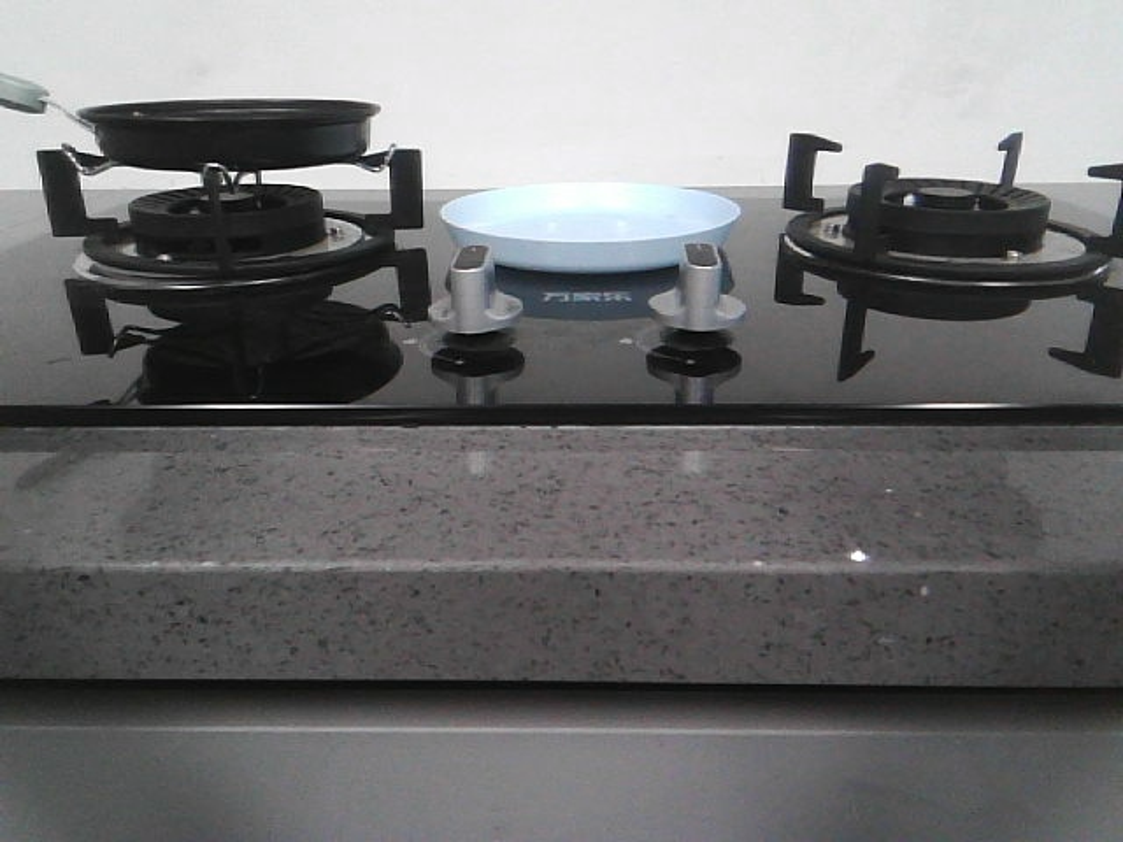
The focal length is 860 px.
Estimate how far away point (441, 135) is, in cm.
77.5
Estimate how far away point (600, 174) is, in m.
0.779
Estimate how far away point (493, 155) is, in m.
0.779
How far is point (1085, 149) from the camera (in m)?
0.767
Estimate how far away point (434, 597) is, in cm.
23.8
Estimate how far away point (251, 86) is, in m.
0.765
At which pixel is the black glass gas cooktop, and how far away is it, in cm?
(585, 349), 84.8 cm
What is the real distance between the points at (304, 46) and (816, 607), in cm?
70.2
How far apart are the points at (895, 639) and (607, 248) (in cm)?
27.1
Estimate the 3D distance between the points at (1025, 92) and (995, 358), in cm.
24.2
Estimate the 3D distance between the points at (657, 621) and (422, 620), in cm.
6.6
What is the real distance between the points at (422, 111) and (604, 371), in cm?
29.4
